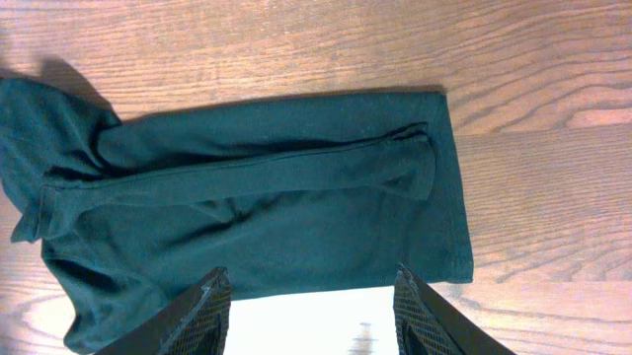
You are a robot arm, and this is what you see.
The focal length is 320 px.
Question: closer to camera: the surface at (327, 19) or the surface at (108, 259)?
Options: the surface at (327, 19) | the surface at (108, 259)
Answer: the surface at (327, 19)

Question: From the camera, how far is the surface at (156, 243)?
Options: 81 centimetres | 42 centimetres
Answer: 42 centimetres

Question: Is distance camera to the surface at (119, 53) smaller than 86 centimetres?
Options: Yes | No
Answer: Yes

Question: Camera distance of the surface at (286, 59)?
Options: 7 centimetres | 21 centimetres | 37 centimetres | 12 centimetres
Answer: 37 centimetres

Question: The surface at (421, 274) is how far from the surface at (286, 59)?
Options: 12 centimetres | 8 centimetres | 30 centimetres | 19 centimetres
Answer: 30 centimetres

Question: Need depth of the surface at (421, 274) from the camera.
Options: 39 centimetres | 15 centimetres | 63 centimetres | 24 centimetres
Answer: 39 centimetres

Question: camera to the surface at (117, 195) distance pls
Options: 24 centimetres | 39 centimetres
Answer: 39 centimetres

